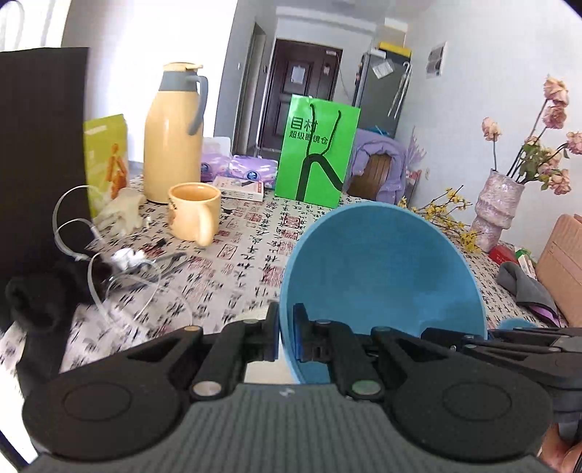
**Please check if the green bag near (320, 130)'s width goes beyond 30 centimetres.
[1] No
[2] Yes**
[1] No

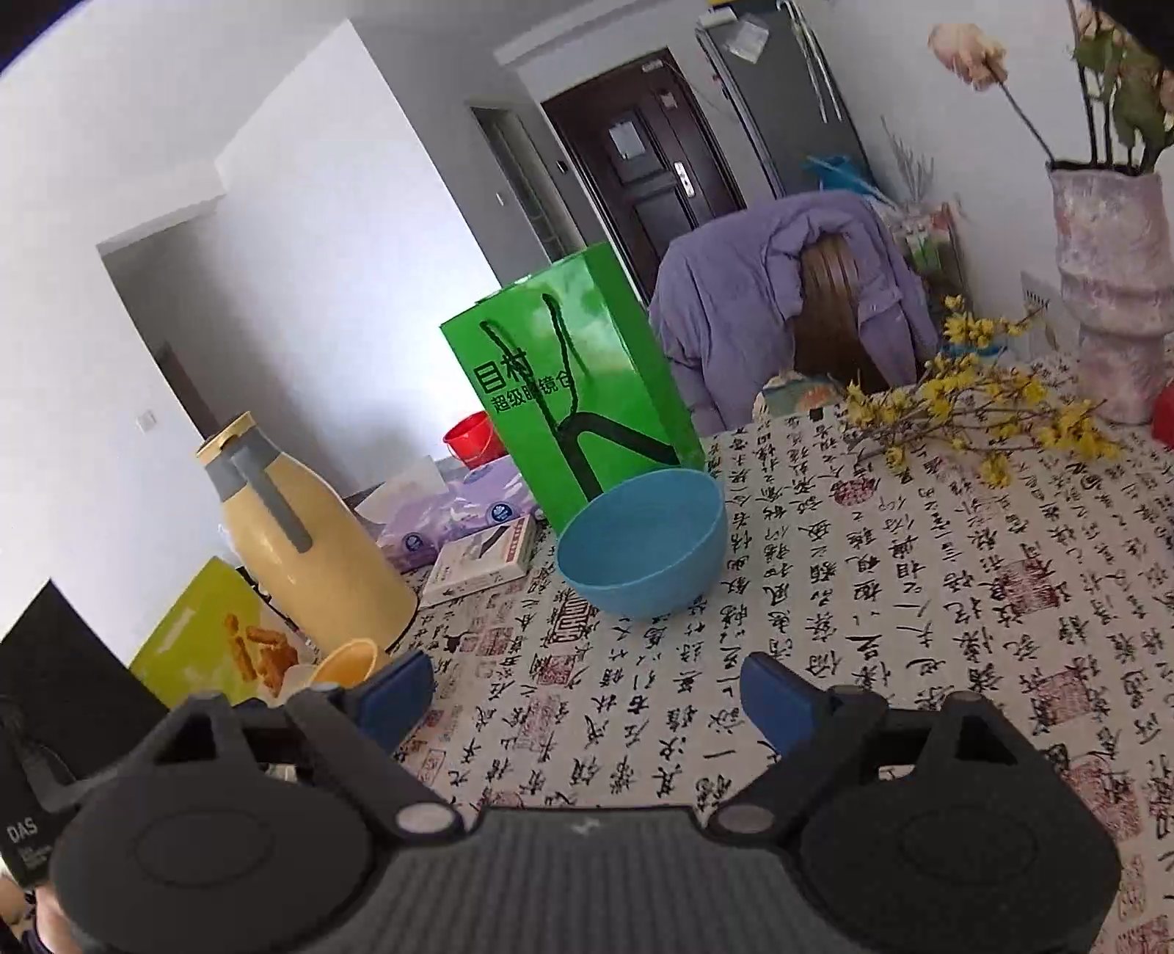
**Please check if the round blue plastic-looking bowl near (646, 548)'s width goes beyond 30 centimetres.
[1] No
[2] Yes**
[1] No

